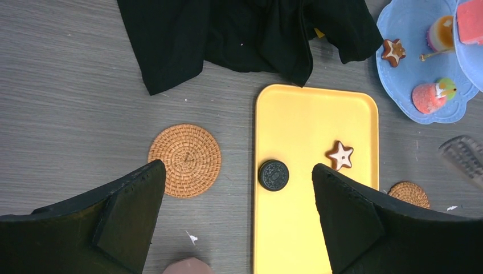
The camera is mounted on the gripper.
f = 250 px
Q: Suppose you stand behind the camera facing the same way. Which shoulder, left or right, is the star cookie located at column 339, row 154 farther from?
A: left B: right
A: A: left
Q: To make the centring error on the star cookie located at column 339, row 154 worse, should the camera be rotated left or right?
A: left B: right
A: A: left
